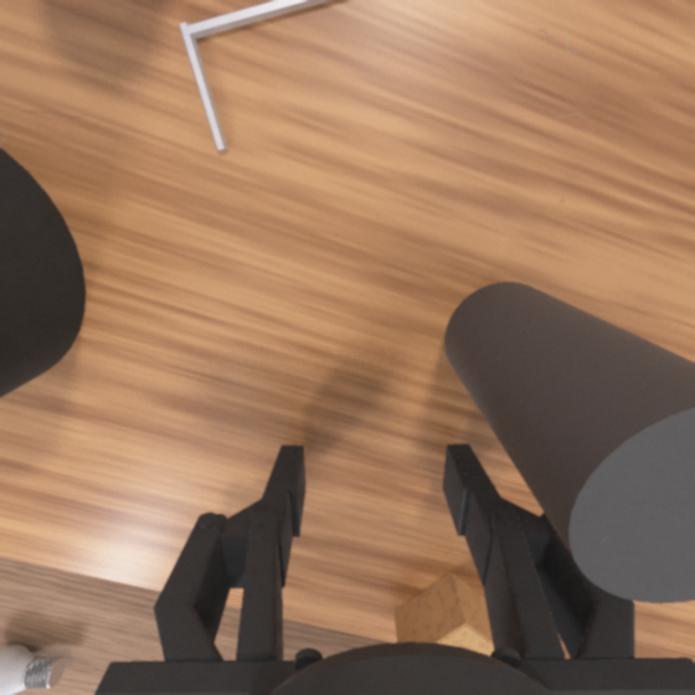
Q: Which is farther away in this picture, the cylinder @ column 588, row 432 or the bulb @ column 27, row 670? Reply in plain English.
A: The bulb is further away.
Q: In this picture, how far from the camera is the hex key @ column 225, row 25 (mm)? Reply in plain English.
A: I'd say 100 millimetres.
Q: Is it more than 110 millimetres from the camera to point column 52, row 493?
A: yes
